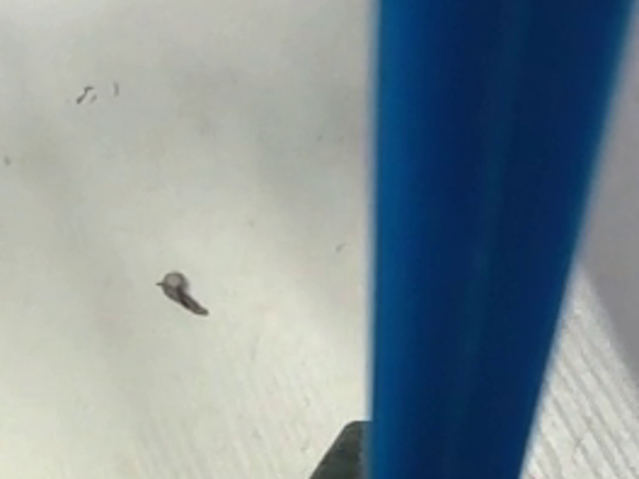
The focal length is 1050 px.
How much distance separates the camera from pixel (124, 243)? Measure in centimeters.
37.8 centimeters
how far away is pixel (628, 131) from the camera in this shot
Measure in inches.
11.1 inches
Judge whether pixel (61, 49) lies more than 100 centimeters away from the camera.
No
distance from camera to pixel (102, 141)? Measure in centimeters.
39.4 centimeters
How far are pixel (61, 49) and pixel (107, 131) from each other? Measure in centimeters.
4.5 centimeters
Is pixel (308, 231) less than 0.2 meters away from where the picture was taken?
No
